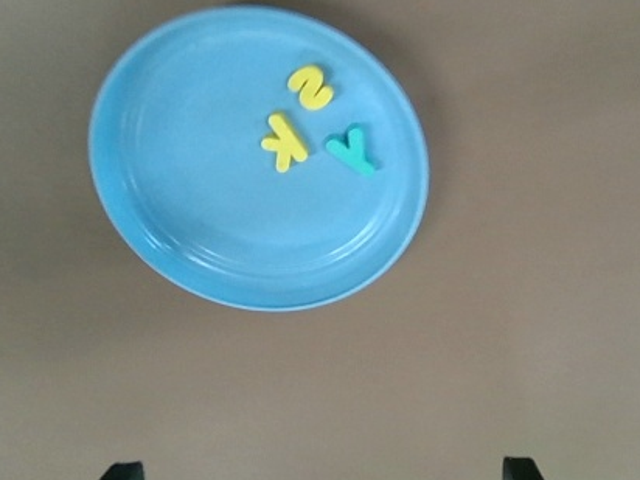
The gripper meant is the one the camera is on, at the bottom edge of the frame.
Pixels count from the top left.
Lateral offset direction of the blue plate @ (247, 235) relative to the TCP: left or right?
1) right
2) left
2
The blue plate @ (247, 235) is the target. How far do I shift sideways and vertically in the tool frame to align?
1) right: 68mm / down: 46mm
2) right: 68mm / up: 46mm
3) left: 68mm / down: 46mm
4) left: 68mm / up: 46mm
4
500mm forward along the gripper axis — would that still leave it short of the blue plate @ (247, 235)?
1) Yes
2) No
2
